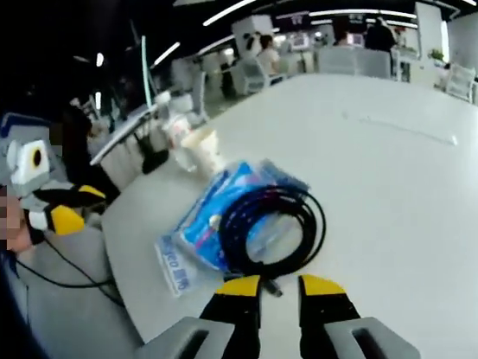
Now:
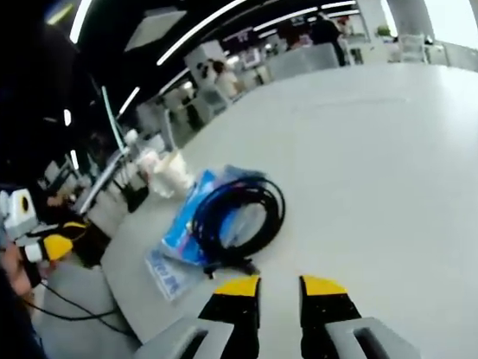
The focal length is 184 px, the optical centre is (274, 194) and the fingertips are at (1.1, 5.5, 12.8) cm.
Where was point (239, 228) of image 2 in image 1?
[268, 239]
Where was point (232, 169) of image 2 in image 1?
[272, 169]
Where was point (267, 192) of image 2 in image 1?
[306, 207]
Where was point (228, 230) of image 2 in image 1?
[256, 238]
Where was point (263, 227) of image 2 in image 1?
[297, 249]
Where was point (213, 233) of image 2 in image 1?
[240, 238]
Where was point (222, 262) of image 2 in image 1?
[245, 273]
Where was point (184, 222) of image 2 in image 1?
[207, 216]
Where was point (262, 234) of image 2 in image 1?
[295, 256]
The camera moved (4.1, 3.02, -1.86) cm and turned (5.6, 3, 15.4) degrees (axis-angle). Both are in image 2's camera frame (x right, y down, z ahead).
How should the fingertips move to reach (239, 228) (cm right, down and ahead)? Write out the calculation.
Match in image 1: (268, 239)
Lens distortion: small
Corrected for the turn = (268, 239) rotated by (-5.6, -3, -15.4) degrees = (273, 260)
Shift in x = 273 - 239 = 34 px
Pixels from centre = 273 - 274 = -1 px
Depth = (focal length × move right - pixels from centre × move ahead) / shift = (184 × 4.1 - (-1) × (-1.86)) / 34 = (754.4 - 1.86) / 34 = 752.54 / 34 = 22.1 cm
Right of the camera ≈ -4.3 cm
Down from the camera ≈ 4.3 cm
Offset = (right, down, depth) - fingertips = (-4.3, 4.3, 22.1) - (1.1, 5.5, 12.8) = (-5.4, -1.2, 9.3) cm
Would the fingertips close on that exact spot? no
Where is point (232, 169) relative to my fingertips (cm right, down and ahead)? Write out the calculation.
Match in image 1: (272, 169)
Lens distortion: small
Corrected for the turn = (272, 169) rotated by (-5.6, -3, -15.4) degrees = (258, 190)
Shift in x = 258 - 232 = 26 px
Pixels from centre = 258 - 274 = -16 px
Depth = (focal length × move right - pixels from centre × move ahead) / shift = (184 × 4.1 - (-16) × (-1.86)) / 26 = (754.4 - 29.76) / 26 = 724.64 / 26 = 27.9 cm
Right of the camera ≈ -6.5 cm
Down from the camera ≈ -3.8 cm
Offset = (right, down, depth) - fingertips = (-6.5, -3.8, 27.9) - (1.1, 5.5, 12.8) = (-7.6, -9.3, 15.1) cm
Would the fingertips close on that exact spot? no
